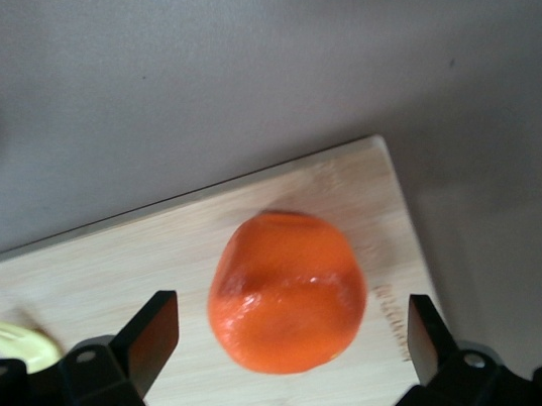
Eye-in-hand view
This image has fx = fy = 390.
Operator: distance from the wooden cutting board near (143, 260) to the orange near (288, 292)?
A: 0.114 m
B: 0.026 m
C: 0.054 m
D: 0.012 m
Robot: A: 0.114 m
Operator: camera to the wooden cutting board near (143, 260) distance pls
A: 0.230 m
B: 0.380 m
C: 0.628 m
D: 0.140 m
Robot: A: 0.230 m
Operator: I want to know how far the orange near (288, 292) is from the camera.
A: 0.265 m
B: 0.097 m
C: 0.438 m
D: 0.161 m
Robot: D: 0.161 m
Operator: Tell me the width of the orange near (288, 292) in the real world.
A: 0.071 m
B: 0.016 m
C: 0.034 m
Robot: A: 0.071 m
